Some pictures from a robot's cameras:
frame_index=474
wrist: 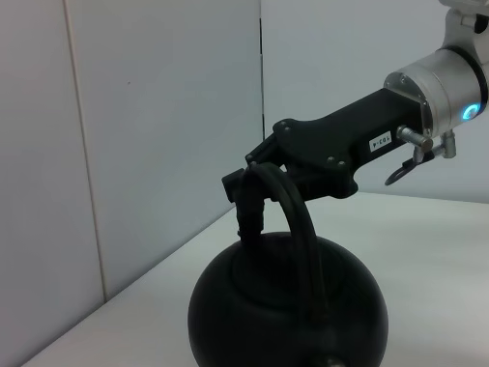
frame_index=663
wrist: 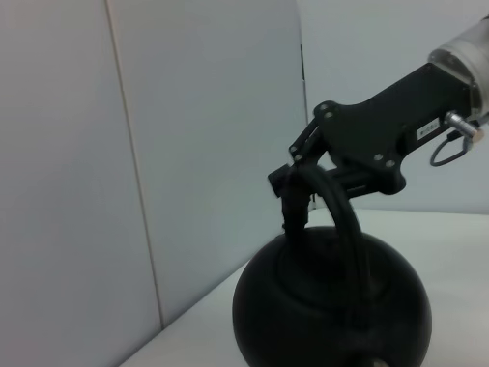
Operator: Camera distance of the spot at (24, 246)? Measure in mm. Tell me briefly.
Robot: The depth of the spot at (24, 246) is 464 millimetres.
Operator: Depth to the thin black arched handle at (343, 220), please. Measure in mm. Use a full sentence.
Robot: Seen from the camera, the thin black arched handle at (343, 220) lies at a depth of 342 millimetres.
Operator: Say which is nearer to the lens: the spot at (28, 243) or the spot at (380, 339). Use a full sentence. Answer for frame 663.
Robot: Depth-wise, of the spot at (28, 243) and the spot at (380, 339), the nearer is the spot at (380, 339).
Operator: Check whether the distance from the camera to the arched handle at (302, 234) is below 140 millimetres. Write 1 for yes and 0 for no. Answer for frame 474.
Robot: 0
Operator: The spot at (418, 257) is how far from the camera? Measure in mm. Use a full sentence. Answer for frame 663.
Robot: From the look of it, the spot at (418, 257) is 716 millimetres from the camera.
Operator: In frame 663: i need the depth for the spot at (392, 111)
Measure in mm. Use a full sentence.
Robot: The estimated depth of the spot at (392, 111) from the camera is 385 millimetres.
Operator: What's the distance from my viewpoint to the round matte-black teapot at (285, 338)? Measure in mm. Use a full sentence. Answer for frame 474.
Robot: The estimated depth of the round matte-black teapot at (285, 338) from the camera is 336 millimetres.
